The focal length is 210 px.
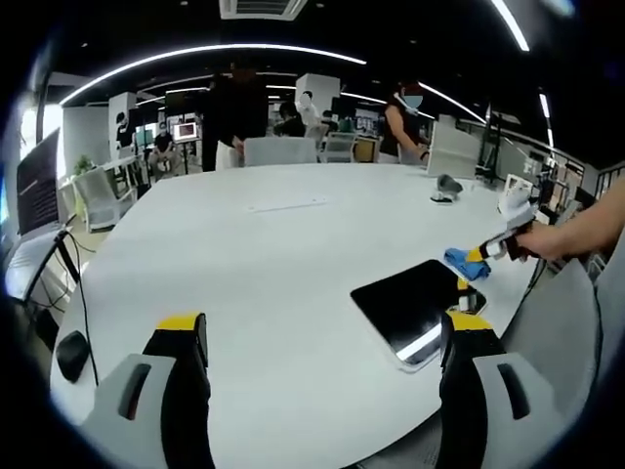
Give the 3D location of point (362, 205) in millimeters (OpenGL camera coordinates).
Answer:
(145, 91, -691)

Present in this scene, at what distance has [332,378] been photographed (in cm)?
20.1

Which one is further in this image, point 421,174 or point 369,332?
point 421,174

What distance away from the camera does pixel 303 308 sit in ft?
0.983

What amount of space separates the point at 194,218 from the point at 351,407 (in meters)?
0.632

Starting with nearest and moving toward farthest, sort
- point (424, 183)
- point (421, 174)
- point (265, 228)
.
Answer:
point (265, 228) < point (424, 183) < point (421, 174)

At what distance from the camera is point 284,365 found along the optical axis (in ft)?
0.703

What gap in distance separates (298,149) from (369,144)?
335.1 cm

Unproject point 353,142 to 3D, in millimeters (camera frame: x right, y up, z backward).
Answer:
(565, 1556, -3305)

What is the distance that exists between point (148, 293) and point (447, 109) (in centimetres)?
648.9

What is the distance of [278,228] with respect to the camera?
1.725 ft

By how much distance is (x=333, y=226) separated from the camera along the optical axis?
1.788 feet

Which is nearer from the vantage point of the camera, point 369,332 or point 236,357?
point 236,357

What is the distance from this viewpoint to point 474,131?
4007 mm

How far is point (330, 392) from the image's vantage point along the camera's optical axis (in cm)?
18.5

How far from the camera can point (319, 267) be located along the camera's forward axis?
0.391m

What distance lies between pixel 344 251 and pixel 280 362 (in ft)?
0.895
